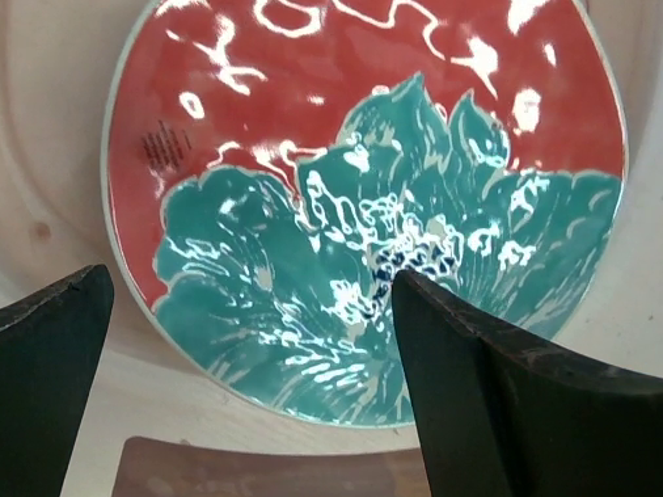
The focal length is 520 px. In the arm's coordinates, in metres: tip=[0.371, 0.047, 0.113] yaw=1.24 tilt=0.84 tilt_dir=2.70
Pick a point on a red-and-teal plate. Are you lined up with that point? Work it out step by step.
Red-and-teal plate: at (357, 164)
Going straight down, the gripper lands at: (239, 259)
Error right in the image ≈ 0.048 m
Error up in the image ≈ 0.038 m
Image right, in the arm's axes = (cos(yaw), sin(yaw)) = (cos(1.24), sin(1.24)) = (0.325, 0.946)
Image up, in the arm's axes = (-sin(yaw), cos(yaw)) = (-0.946, 0.325)
Move = error right · image right + error up · image up = 0.048 · (0.325, 0.946) + 0.038 · (-0.946, 0.325) = (-0.020, 0.058) m
Goal = tip + move = (0.371, 0.047) + (-0.020, 0.058) = (0.351, 0.105) m
Length of the move = √((-0.020)² + 0.058²) = 0.061 m
Lined up (within 0.02 m)? 0.061 ≥ 0.02, so no
